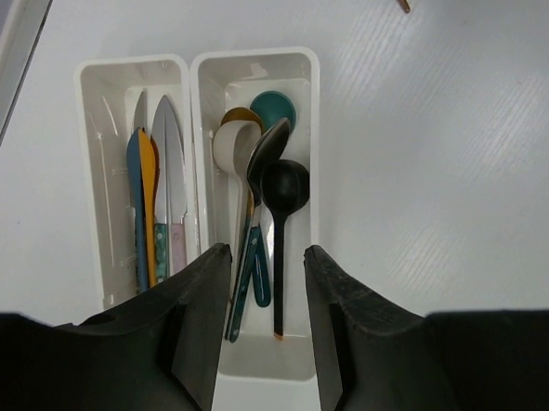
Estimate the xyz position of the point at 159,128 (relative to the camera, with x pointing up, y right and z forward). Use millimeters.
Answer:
(72, -108, 343)

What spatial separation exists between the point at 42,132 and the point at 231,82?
0.686 feet

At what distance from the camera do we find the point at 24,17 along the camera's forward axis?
14.11 inches

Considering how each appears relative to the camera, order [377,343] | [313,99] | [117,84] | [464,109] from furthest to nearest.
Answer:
1. [117,84]
2. [464,109]
3. [313,99]
4. [377,343]

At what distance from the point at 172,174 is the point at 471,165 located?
269 mm

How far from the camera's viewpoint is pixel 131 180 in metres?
0.346

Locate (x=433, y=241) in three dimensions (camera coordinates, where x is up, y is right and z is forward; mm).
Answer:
(-33, 143, 324)

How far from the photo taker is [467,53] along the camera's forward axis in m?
0.296

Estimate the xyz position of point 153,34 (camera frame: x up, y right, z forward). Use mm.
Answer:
(159, -112, 337)

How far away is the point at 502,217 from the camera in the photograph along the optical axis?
31.0 cm

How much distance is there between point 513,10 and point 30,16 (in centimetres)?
43.8

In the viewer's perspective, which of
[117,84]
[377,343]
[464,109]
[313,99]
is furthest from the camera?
[117,84]

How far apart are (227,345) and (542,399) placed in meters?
0.338

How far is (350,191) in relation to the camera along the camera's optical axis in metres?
0.329

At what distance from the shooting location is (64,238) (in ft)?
1.265

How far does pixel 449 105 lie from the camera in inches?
11.97

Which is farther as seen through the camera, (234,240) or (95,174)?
(234,240)

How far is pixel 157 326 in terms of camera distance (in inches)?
2.63

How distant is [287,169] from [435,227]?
14.3 centimetres

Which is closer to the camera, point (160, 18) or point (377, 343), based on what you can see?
point (377, 343)

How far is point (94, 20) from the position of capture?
13.58 inches

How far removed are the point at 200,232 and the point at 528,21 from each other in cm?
31.2

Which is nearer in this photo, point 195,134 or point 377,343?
point 377,343
